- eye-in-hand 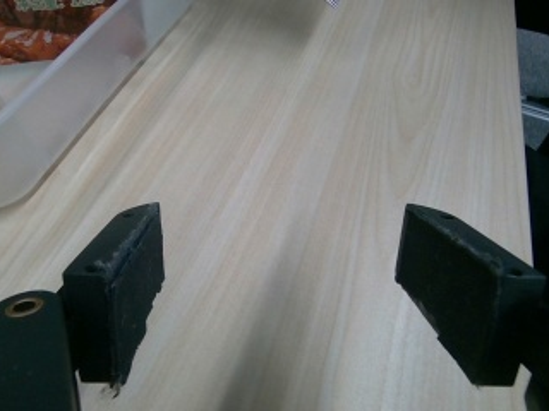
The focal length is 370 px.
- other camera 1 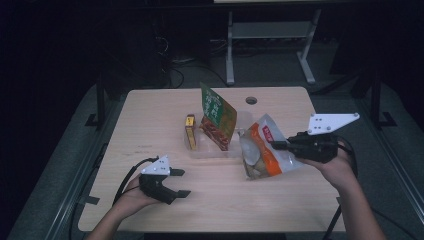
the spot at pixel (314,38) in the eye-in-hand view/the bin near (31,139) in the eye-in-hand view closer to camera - The bin near (31,139) in the eye-in-hand view.
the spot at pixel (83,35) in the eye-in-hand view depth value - 15.7 centimeters.
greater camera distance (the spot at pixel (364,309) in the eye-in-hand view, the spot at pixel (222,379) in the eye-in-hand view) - The spot at pixel (364,309) in the eye-in-hand view.
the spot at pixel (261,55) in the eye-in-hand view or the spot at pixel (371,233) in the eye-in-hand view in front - The spot at pixel (371,233) in the eye-in-hand view.
